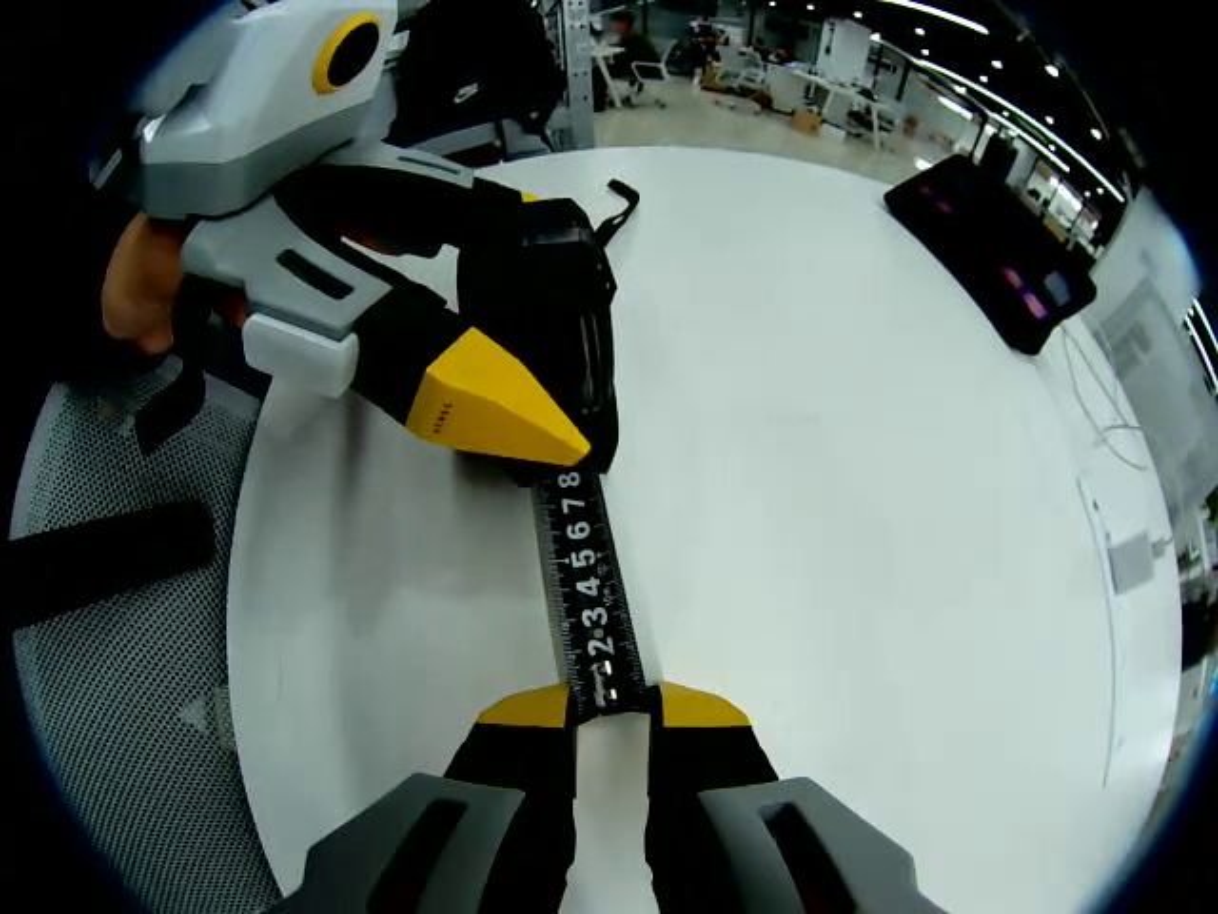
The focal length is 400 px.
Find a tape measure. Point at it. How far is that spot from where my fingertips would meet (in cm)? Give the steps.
Where the fingertips would meet: at (625, 670), depth ≈ 12.5 cm
Tape measure: at (585, 591), depth ≈ 11.6 cm
Forward = object depth - fingertip depth = 11.6 - 12.5 = -0.9 cm
Right of the fingertips ≈ -1.2 cm
Down from the fingertips ≈ -3.1 cm
Straight-line distance = √(forward² + right² + down²) = √((-0.9)² + (-1.2)² + (-3.1)²) = 3.4 cm
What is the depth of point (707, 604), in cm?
13.7
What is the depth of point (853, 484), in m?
0.155
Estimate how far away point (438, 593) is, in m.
0.140
